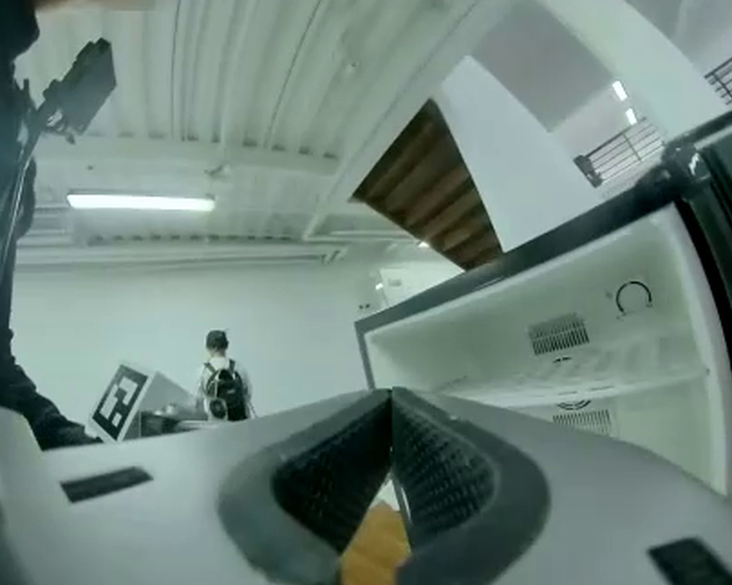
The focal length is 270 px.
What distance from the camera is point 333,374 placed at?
136.58 inches

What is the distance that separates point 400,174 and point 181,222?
8.047 ft

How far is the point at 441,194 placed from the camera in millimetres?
2449

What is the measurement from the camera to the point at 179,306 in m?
2.85

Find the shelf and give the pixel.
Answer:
(593, 378)

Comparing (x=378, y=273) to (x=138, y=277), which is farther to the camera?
(x=378, y=273)

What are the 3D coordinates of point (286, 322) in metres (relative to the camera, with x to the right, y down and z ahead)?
(-0.992, 0.380, 3.396)

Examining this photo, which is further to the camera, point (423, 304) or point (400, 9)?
point (400, 9)

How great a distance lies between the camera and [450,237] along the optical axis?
9.729ft

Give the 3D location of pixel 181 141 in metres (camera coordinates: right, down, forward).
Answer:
(-1.457, -1.121, 1.732)

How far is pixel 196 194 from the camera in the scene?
235.6cm

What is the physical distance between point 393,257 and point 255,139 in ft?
9.68

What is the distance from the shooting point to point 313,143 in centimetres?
214.6

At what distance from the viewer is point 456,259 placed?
320.0 centimetres

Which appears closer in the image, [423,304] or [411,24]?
[423,304]

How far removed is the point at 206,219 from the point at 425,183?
95.09 inches

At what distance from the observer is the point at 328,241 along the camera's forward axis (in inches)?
135.64

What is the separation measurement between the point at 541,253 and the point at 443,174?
249.7 cm
